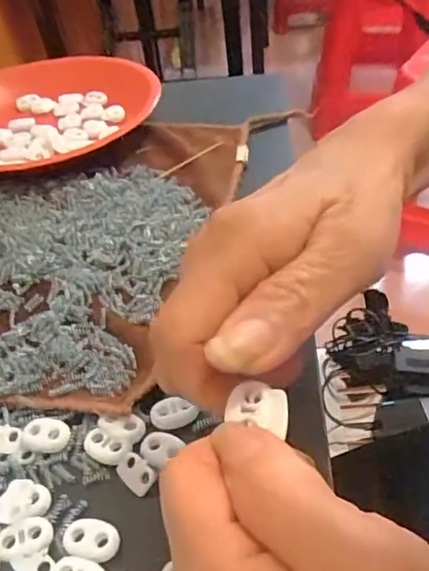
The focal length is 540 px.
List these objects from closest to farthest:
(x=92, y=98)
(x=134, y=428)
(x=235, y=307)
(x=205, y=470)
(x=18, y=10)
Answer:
(x=205, y=470), (x=235, y=307), (x=134, y=428), (x=92, y=98), (x=18, y=10)

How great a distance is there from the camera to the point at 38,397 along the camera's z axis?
258mm

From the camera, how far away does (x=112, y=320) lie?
29.3cm

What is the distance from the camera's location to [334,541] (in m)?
0.12

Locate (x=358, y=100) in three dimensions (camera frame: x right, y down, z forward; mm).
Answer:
(578, -735, 2222)

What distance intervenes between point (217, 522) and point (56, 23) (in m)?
1.41

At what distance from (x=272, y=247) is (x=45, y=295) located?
7.28 inches

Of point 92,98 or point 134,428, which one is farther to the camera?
point 92,98

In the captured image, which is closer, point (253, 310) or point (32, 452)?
point (253, 310)

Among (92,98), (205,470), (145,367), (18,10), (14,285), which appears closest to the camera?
(205,470)

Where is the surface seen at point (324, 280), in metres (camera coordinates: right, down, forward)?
(0.034, -0.001, 0.167)

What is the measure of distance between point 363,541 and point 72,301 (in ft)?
0.72

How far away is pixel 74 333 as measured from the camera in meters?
0.29

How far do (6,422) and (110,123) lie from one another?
288mm

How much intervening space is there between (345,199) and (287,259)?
0.093 ft

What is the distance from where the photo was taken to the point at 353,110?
221.9 cm

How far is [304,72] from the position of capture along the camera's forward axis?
245.0 cm

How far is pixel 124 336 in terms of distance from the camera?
0.928 feet

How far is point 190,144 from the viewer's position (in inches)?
16.82

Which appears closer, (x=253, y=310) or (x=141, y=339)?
(x=253, y=310)

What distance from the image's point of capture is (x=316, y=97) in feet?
6.96

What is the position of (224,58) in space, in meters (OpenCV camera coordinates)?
(0.049, -1.065, 2.640)

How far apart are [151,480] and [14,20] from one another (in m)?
1.36
